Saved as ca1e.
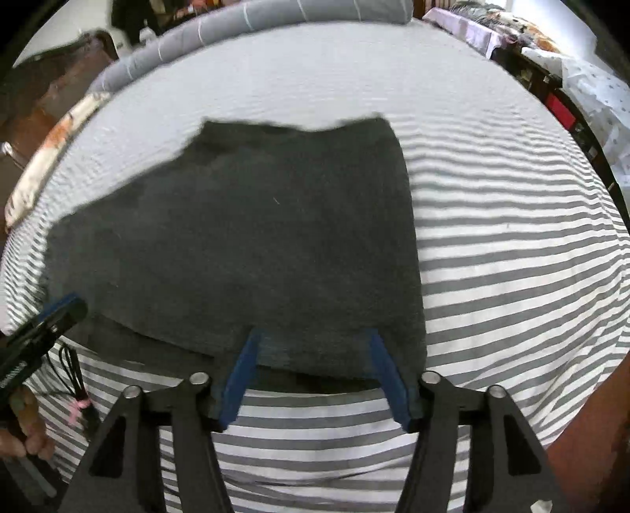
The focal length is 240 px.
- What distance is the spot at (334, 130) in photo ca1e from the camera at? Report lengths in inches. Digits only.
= 8.2
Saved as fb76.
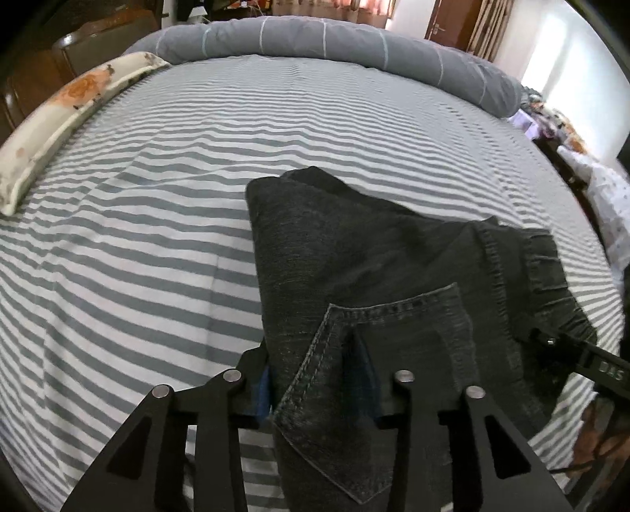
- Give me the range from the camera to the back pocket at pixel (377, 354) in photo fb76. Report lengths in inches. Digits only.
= 3.5
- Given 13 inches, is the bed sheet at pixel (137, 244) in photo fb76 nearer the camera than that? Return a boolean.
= True
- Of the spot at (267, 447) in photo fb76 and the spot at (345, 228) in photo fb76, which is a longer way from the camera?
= spot at (345, 228) in photo fb76
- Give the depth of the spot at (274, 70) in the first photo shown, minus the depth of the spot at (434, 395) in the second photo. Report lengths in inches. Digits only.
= 10.3
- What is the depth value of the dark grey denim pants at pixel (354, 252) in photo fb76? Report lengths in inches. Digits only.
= 5.4
